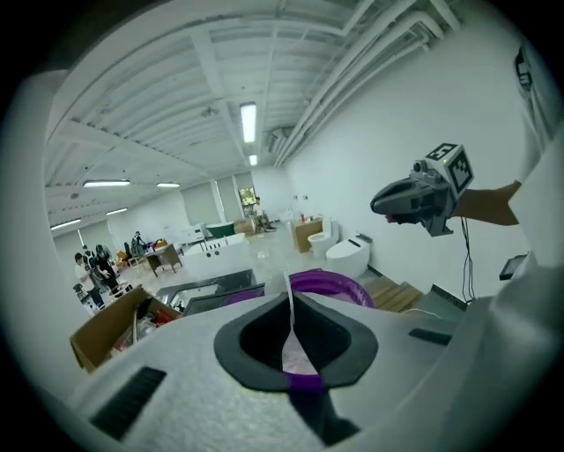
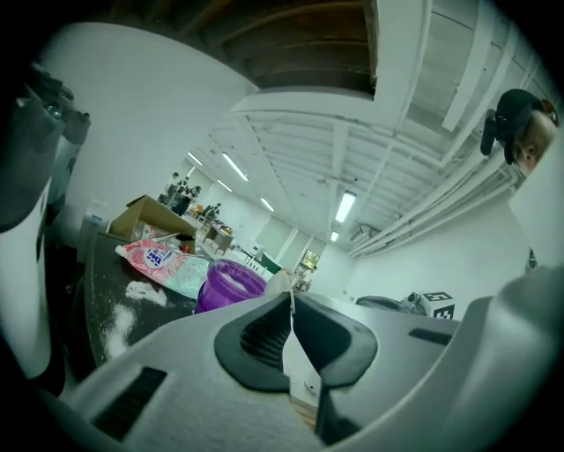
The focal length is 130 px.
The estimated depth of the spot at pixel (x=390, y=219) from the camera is 7.4 ft.
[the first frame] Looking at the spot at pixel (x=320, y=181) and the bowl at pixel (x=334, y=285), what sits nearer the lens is the bowl at pixel (x=334, y=285).
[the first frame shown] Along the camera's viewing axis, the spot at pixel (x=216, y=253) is 8.8 ft out.
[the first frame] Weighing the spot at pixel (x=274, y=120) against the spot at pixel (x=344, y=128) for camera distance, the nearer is the spot at pixel (x=344, y=128).
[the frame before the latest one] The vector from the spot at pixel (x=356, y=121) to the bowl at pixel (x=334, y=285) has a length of 6.9 ft.
